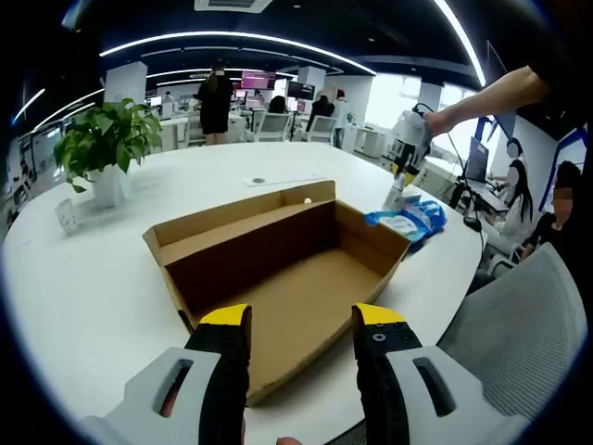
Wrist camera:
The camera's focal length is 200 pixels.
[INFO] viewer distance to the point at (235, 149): 90 cm
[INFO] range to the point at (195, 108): 225 cm
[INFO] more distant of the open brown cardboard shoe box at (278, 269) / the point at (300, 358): the open brown cardboard shoe box at (278, 269)
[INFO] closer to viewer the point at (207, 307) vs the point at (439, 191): the point at (207, 307)
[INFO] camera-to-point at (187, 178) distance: 55 cm
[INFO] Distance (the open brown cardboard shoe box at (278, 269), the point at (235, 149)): 80 cm
